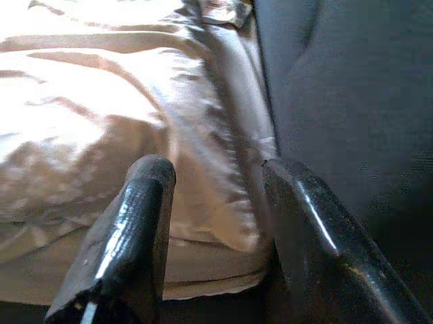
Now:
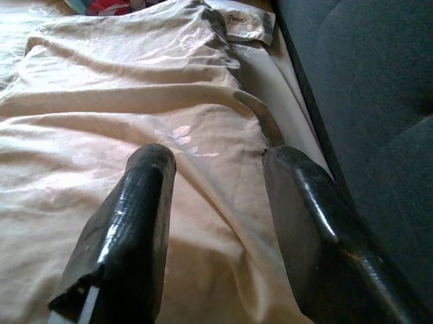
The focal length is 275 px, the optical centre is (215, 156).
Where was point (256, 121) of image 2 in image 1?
[200, 61]
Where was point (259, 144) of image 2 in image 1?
[197, 73]
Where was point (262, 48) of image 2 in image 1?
[233, 30]
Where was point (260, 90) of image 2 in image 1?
[224, 60]
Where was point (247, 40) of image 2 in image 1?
[221, 22]
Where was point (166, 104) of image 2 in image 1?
[133, 47]
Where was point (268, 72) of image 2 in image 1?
[234, 48]
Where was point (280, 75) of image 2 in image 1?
[244, 51]
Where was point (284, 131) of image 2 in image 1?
[239, 91]
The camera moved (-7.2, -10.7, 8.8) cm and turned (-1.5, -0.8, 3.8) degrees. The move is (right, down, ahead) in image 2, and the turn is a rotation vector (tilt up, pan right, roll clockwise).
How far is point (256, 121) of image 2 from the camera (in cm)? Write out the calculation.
In image 1: (200, 61)
Lens distortion: small
Without the rotation = (200, 61) rotated by (1.5, 0.8, -3.8) degrees = (197, 54)
Shift in y = 54 - 121 = -67 px
Pixels from centre = 54 - 156 = -102 px
Depth = (focal length * move down - pixels from centre * move ahead) / shift = (275 * (-10.7) - (-102) * 8.8) / (-67) = (-2942.5 - (-897.6)) / (-67) = -2044.9 / (-67) = 30.5 cm
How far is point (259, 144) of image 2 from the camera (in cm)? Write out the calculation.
In image 1: (197, 73)
Lens distortion: small
Without the rotation = (197, 73) rotated by (1.5, 0.8, -3.8) degrees = (195, 66)
Shift in y = 66 - 144 = -78 px
Pixels from centre = 66 - 156 = -90 px
Depth = (focal length * move down - pixels from centre * move ahead) / shift = (275 * (-10.7) - (-90) * 8.8) / (-78) = (-2942.5 - (-792)) / (-78) = -2150.5 / (-78) = 27.6 cm
